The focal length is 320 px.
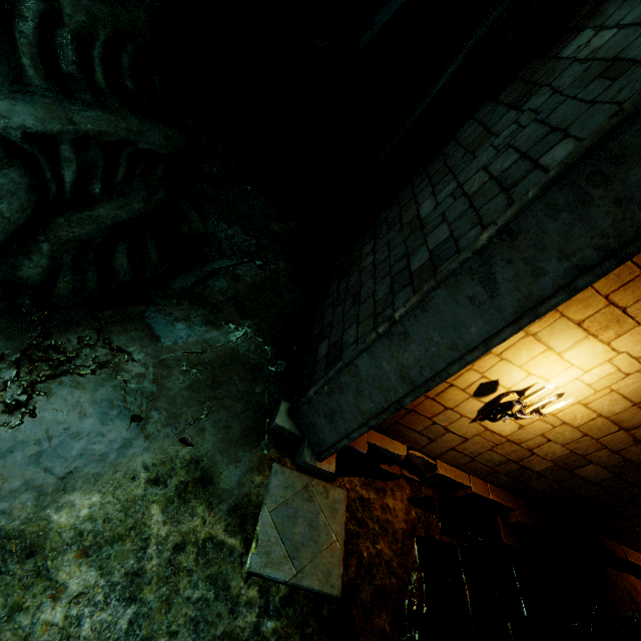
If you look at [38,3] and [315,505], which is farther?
[315,505]

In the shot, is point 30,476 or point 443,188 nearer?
point 30,476

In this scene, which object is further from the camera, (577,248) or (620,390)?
(620,390)

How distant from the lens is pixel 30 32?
2455 millimetres

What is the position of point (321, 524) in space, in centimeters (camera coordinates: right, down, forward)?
(1, 242, 381)

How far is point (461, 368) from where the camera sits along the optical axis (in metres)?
2.85

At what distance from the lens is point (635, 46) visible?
298 cm

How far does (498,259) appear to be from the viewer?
2609mm

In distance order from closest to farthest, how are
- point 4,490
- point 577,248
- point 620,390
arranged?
point 577,248, point 4,490, point 620,390

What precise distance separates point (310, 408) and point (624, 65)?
185 inches

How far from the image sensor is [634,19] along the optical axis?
3199mm

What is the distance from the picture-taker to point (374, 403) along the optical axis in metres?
3.49

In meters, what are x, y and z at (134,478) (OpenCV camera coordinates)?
(-1.83, 1.55, 3.15)

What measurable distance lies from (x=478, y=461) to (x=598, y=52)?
5.17 meters

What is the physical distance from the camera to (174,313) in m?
4.66

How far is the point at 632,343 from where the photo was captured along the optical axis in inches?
128

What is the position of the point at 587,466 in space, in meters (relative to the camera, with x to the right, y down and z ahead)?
(3.81, 2.08, 4.58)

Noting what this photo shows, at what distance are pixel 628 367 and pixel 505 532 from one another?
11.2 feet

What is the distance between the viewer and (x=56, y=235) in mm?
3521

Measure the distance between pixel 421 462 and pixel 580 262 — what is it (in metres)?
3.57

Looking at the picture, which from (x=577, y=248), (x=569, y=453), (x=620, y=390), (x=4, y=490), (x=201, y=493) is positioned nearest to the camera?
(x=577, y=248)

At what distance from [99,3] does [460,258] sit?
3.52 meters

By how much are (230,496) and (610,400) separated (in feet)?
14.7
